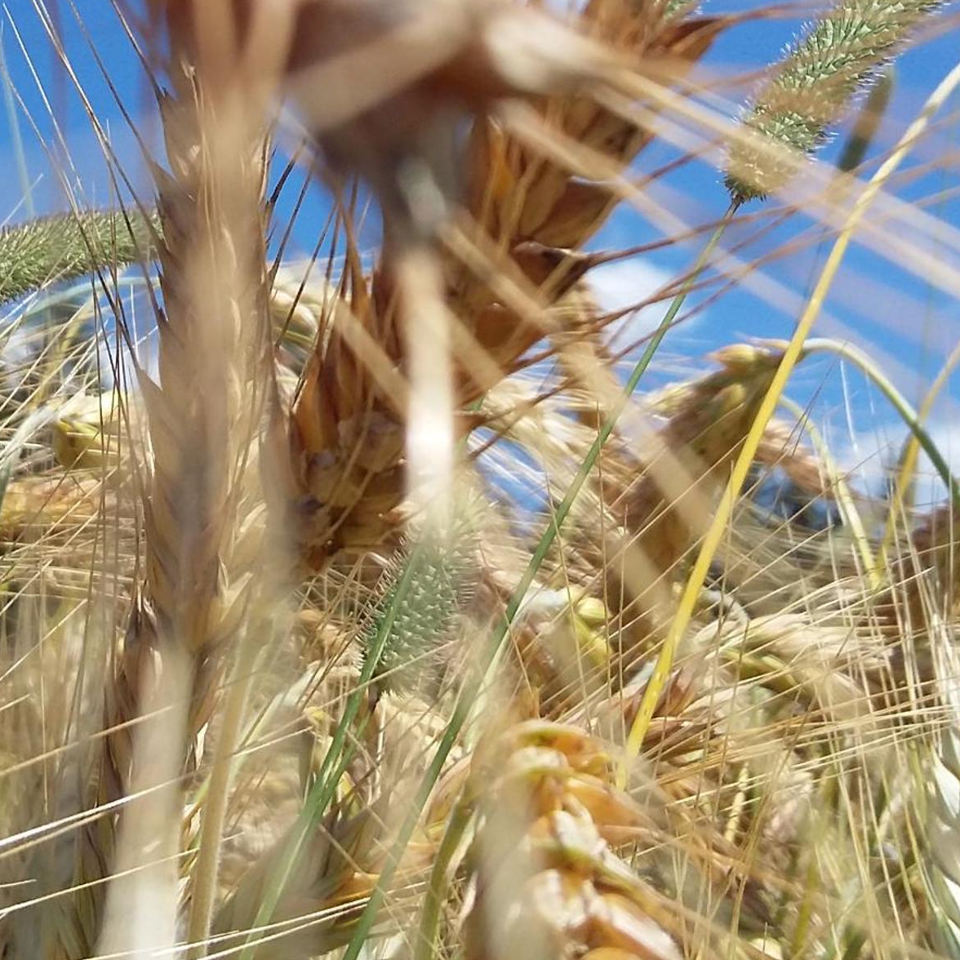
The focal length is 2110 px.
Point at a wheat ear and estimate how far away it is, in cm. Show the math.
Pixel: (189, 465)
Endpoints: (91, 955), (235, 106)
Apparent span = √((235 - 91)² + (955 - 106)²) = 861 px
Real span ≈ 8.5 cm
Distance from the camera = focal length × real span / apparent span = 2110 × 8.5 / 861 = 20.8 cm
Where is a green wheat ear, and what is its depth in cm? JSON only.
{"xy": [857, 42], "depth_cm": 22.8}
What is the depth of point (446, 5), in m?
0.134
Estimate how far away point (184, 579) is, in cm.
21.4
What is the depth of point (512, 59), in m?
0.134
